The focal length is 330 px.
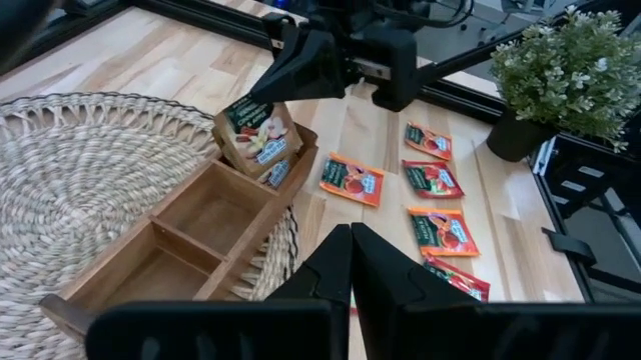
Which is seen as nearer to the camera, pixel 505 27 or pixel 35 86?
pixel 35 86

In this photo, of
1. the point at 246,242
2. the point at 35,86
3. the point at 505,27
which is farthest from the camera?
the point at 505,27

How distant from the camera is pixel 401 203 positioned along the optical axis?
1.312 feet

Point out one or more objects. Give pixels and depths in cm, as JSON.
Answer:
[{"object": "beige tea sachet", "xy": [256, 138], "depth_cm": 28.9}]

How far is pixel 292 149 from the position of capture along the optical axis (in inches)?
12.69

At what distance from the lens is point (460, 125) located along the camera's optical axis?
22.17 inches

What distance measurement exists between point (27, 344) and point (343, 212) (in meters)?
0.277

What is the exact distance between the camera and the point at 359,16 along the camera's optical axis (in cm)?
28.1

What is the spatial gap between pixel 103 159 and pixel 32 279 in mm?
128

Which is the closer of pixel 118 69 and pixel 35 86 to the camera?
pixel 35 86

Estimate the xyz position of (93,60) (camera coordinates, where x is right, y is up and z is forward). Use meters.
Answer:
(-0.305, 0.164, 0.429)

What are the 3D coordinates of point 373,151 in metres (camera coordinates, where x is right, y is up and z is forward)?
(0.071, 0.044, 0.455)

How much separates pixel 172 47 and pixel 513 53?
49.9 cm

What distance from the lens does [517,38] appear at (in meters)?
0.464

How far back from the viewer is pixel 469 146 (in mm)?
526

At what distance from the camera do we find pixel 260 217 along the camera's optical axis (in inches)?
10.74

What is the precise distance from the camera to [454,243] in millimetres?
372

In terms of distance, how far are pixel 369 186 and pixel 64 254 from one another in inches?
11.98
